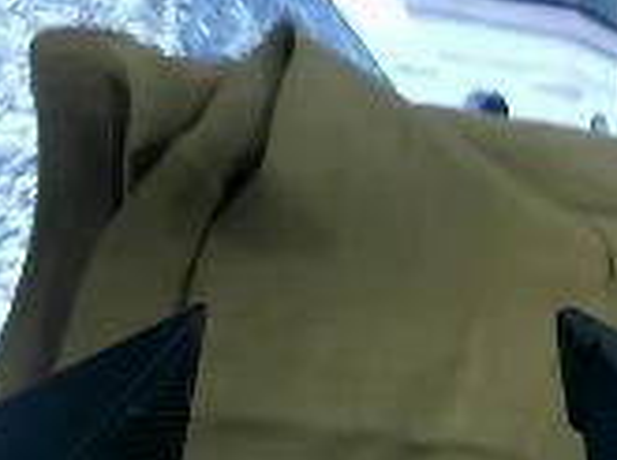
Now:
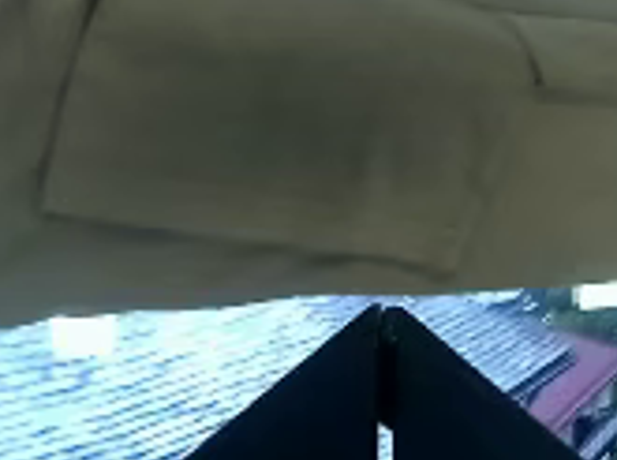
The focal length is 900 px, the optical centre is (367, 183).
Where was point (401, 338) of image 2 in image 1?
on the gripper
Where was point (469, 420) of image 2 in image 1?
on the gripper
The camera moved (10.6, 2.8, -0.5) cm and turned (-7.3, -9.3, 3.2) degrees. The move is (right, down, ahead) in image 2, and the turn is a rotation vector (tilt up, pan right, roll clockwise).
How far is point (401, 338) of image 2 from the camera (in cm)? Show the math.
Match in image 1: it moves with the camera, so can't triangulate
Depth by eye ≈ 14.9 cm
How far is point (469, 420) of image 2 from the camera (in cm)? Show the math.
Match in image 1: it moves with the camera, so can't triangulate
Depth by eye ≈ 11.5 cm
